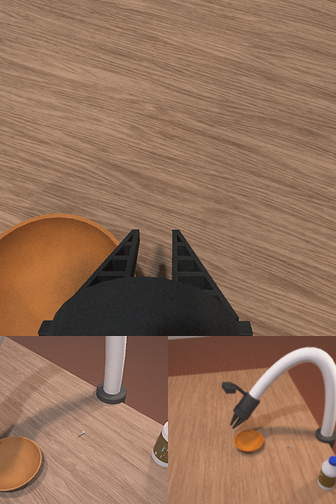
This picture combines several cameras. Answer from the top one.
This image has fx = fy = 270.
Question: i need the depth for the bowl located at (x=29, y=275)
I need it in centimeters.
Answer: Approximately 22.2 centimeters

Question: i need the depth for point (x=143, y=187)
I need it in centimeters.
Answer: Approximately 24.7 centimeters

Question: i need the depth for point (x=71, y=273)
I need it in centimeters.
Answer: Approximately 22.2 centimeters

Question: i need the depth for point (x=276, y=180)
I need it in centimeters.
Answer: Approximately 24.7 centimeters

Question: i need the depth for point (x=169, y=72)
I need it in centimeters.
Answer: Approximately 28.5 centimeters

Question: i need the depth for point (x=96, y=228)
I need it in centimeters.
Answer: Approximately 20.7 centimeters

